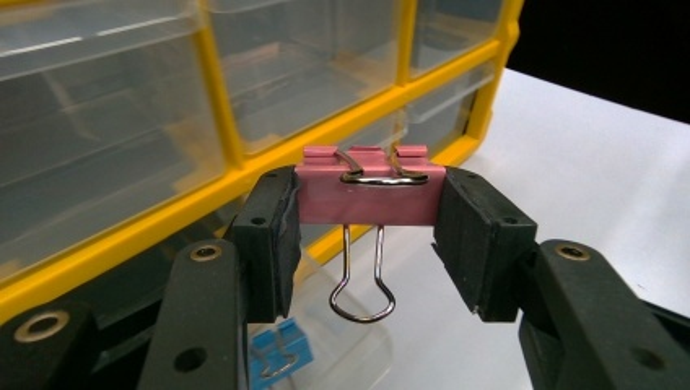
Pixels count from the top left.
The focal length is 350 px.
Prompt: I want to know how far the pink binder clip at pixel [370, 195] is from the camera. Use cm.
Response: I'd say 9.8 cm.

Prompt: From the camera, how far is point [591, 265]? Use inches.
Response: Depth: 2.6 in.

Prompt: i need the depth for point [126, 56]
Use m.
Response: Roughly 0.115 m.

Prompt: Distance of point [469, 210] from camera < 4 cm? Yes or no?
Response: no

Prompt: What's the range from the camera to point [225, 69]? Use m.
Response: It's 0.141 m away.

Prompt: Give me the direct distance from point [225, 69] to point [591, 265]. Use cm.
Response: ~13.6 cm

